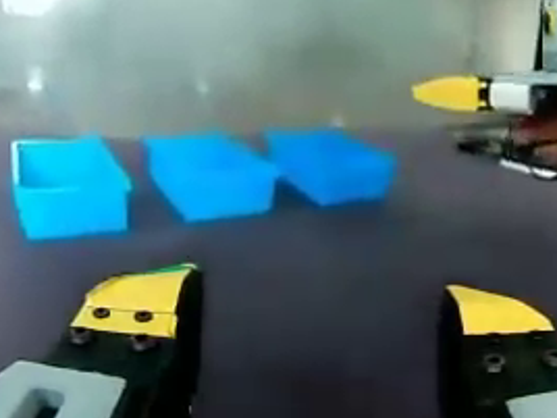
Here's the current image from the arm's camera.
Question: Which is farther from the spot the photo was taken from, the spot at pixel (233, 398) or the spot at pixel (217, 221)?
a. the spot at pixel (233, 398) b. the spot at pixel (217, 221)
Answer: b. the spot at pixel (217, 221)

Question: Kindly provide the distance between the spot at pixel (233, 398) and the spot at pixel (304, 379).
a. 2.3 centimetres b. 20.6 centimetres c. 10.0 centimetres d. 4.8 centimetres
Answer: d. 4.8 centimetres

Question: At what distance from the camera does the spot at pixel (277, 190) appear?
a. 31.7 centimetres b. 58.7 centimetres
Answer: b. 58.7 centimetres

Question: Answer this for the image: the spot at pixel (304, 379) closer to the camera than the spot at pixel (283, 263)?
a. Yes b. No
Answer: a. Yes

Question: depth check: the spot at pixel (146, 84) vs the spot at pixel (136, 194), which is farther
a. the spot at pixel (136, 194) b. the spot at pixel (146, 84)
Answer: b. the spot at pixel (146, 84)

